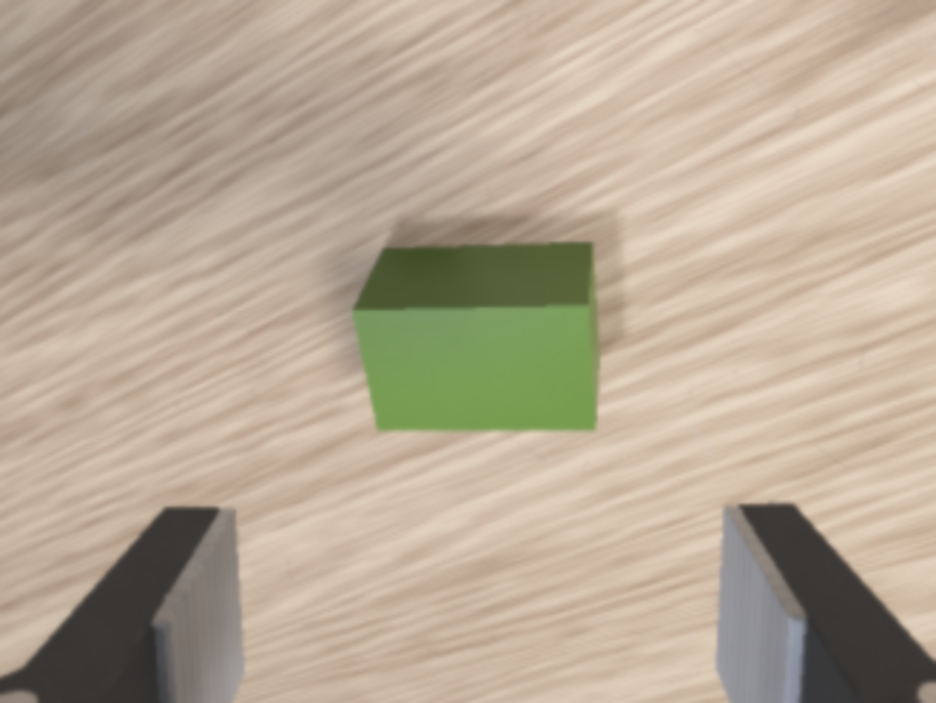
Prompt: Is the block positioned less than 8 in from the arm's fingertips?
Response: yes

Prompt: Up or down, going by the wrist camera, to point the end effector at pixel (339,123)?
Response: up

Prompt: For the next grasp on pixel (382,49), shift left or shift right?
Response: left

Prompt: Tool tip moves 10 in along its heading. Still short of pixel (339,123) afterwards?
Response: no

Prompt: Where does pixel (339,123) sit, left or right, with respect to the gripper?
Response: left

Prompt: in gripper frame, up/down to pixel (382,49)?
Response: 2.9 in up

